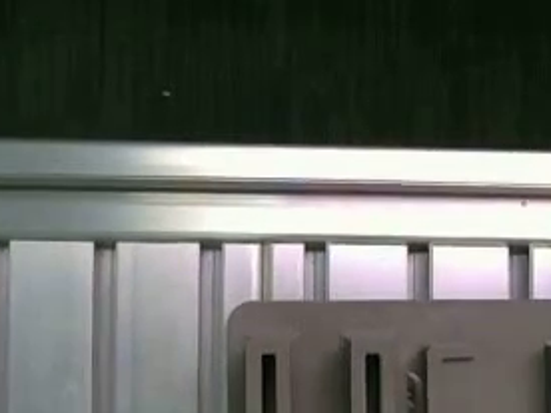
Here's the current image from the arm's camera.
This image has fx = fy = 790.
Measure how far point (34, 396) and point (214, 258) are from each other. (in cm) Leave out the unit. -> 8.4
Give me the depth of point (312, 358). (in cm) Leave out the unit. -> 29.0
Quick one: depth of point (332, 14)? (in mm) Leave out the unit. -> 1150
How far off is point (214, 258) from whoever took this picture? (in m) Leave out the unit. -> 0.306
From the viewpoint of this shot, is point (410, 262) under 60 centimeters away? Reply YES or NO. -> YES
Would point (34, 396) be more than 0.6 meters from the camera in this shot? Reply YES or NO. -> NO
